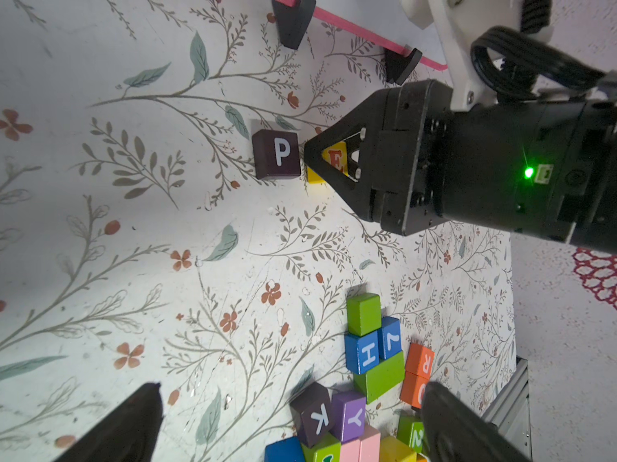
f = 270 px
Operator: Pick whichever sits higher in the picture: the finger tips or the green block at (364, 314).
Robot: In the picture, the green block at (364, 314) appears higher than the finger tips.
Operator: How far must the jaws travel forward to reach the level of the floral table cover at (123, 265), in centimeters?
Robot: Still 6.6 cm.
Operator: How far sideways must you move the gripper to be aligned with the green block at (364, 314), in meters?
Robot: For the green block at (364, 314): 0.055 m to the right.
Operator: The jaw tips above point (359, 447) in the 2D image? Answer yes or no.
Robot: Yes.
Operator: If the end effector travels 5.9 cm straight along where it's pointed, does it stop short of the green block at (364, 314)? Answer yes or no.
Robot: Yes
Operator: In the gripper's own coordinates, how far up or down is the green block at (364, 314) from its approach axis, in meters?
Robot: In the gripper's own frame, the vertical correction needed to align with the green block at (364, 314) is 0.078 m down.
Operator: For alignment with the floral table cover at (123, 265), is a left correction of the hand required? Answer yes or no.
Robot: Yes
